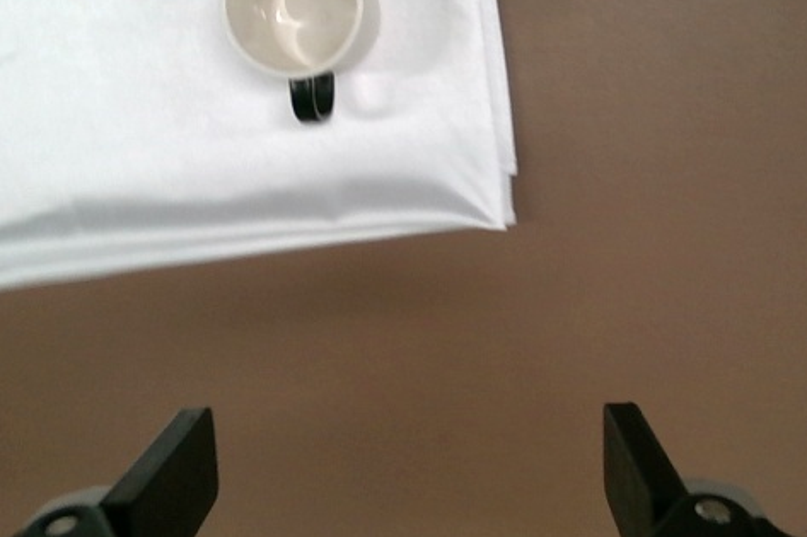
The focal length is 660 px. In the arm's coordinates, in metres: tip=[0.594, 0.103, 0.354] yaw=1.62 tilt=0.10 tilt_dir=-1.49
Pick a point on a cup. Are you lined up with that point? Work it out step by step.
Cup: at (297, 0)
Where the gripper would land: (482, 200)
Error right in the picture ≈ -0.143 m
Error up in the picture ≈ 0.152 m
Picture right, in the arm's axes = (cos(yaw), sin(yaw)) = (cos(1.62), sin(1.62)) = (-0.049, 0.999)
Picture up, in the arm's axes = (-sin(yaw), cos(yaw)) = (-0.999, -0.049)
Move = error right × picture right + error up × picture up = -0.143 × (-0.049, 0.999) + 0.152 × (-0.999, -0.049) = (-0.145, -0.150) m
New position = tip + move = (0.594, 0.103) + (-0.145, -0.150) = (0.449, -0.047) m
Distance to move = √((-0.145)² + (-0.150)²) = 0.209 m
Lined up (within 0.02 m)? 0.209 ≥ 0.02, so no
